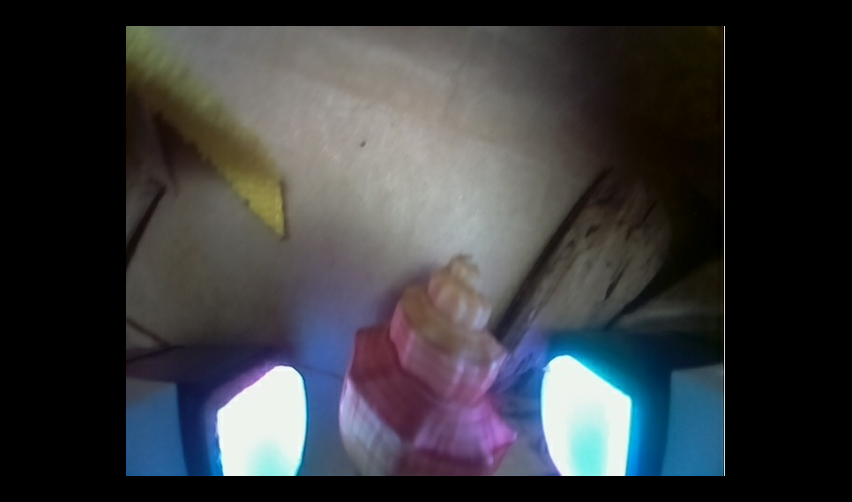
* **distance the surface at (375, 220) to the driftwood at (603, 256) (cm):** 5.8
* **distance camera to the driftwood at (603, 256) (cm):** 7.7
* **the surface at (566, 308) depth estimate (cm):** 7.7
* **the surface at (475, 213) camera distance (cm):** 7.6
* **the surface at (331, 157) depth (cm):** 7.0
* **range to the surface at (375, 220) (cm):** 7.3
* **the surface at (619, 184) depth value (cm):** 7.6
